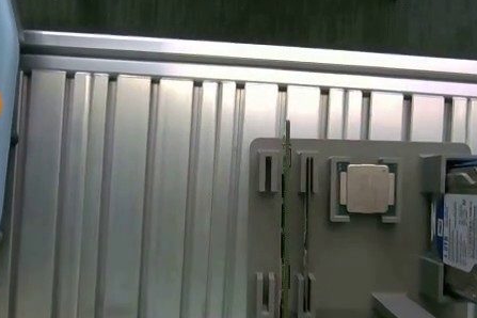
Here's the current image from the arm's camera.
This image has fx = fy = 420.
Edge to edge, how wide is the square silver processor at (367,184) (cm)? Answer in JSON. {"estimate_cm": 4.3}
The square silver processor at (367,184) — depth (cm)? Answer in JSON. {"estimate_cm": 37.6}
